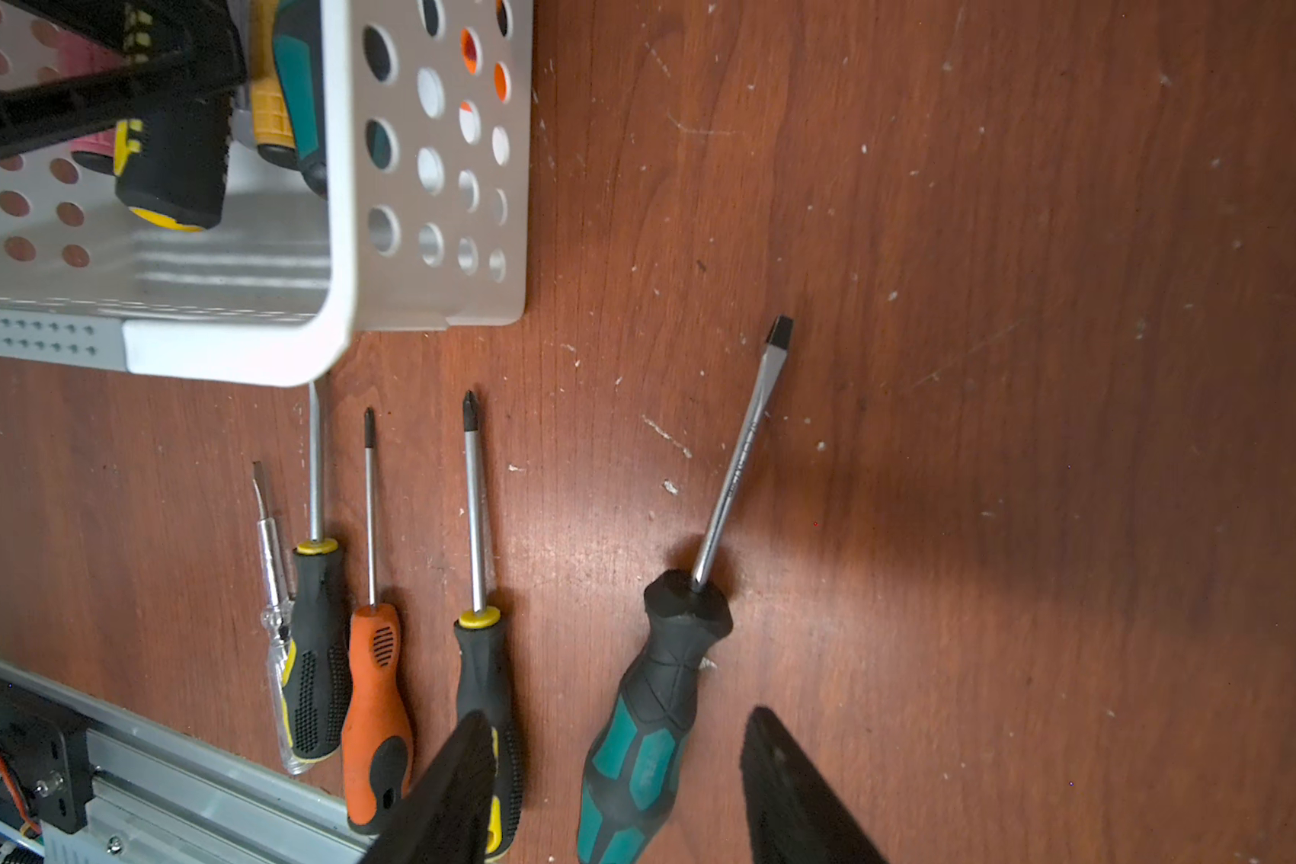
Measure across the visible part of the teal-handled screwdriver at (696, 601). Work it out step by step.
True span ~ 2.5 cm
Edge pixels: (648, 585), (729, 612)
Span in the image = sqrt((729 - 648)**2 + (612 - 585)**2) = 85 px
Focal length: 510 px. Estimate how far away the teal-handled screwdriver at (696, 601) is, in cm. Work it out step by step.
Distance from the camera = focal length * true span / span in the image = 510 * 2.5 / 85 = 15.0 cm
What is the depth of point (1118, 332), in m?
0.124
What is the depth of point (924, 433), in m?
0.140
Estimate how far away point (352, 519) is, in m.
0.211
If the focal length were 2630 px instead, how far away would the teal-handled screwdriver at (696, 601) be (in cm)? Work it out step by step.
Distance from the camera = focal length * true span / span in the image = 2630 * 2.5 / 85 = 77.4 cm
